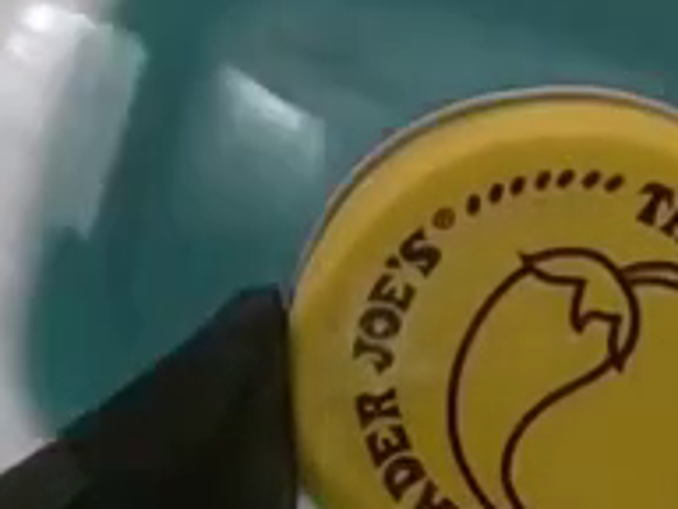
**What is the distance between the camera and the lid near <330, 408>? (Unit: centimetres) Just the number.**
10.0

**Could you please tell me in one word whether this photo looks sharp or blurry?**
Blurry

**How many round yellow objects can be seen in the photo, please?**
There is one round yellow object in the photo.

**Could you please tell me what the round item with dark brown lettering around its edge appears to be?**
It appears to be a lid, such as one on a jar.

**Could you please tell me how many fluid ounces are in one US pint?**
There are 16 US fluid ounces in one US pint.

